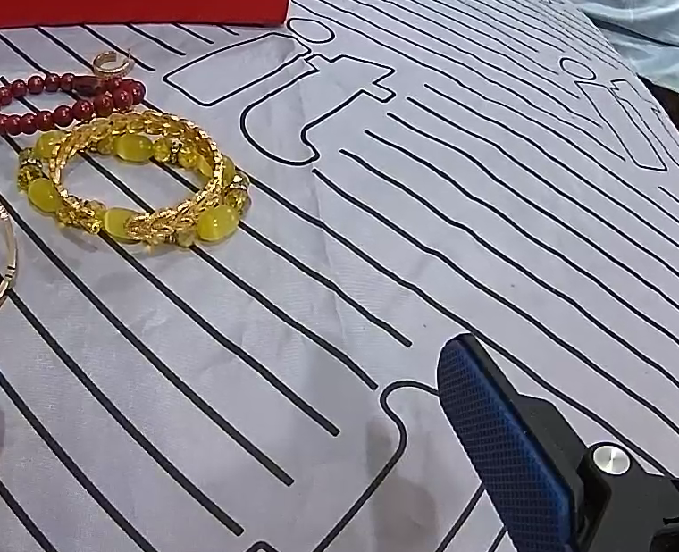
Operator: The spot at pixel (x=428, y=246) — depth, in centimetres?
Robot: Somewhere near 19.4 cm.
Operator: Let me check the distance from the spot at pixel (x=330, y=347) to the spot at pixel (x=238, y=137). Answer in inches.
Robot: It's about 3.7 in.
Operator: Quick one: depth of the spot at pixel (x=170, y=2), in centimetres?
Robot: Roughly 24.0 cm from the viewpoint.
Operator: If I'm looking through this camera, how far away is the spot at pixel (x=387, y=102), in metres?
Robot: The spot at pixel (x=387, y=102) sits about 0.243 m away.
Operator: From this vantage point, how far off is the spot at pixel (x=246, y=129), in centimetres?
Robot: Maybe 21.2 cm.
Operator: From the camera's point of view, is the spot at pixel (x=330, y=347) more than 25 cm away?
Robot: No.
